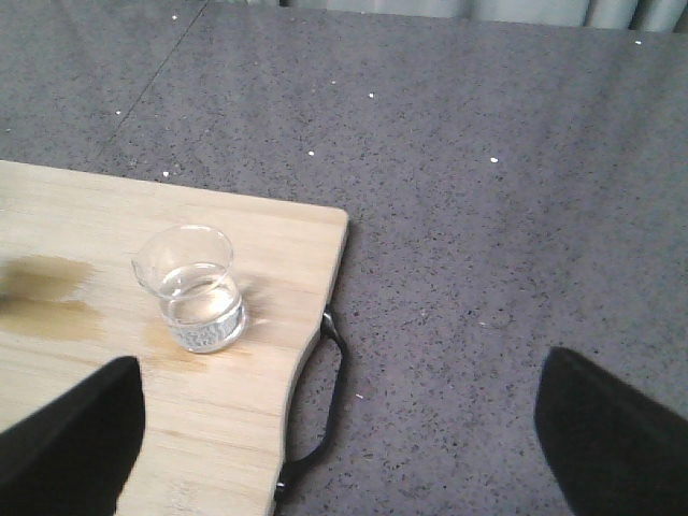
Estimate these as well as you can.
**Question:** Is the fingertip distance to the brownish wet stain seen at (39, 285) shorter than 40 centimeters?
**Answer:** yes

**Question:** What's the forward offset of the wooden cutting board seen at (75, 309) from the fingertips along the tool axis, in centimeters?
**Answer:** about 20 centimeters

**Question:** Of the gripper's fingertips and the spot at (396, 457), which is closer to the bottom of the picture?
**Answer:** the spot at (396, 457)

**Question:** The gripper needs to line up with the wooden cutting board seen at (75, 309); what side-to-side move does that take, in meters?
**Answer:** 0.16 meters left

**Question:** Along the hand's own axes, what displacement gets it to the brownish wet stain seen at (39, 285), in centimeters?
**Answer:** 19 centimeters left, 7 centimeters down, 21 centimeters forward

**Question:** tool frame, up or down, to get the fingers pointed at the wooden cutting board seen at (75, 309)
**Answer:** down

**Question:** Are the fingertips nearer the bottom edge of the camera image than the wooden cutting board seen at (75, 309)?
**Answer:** yes

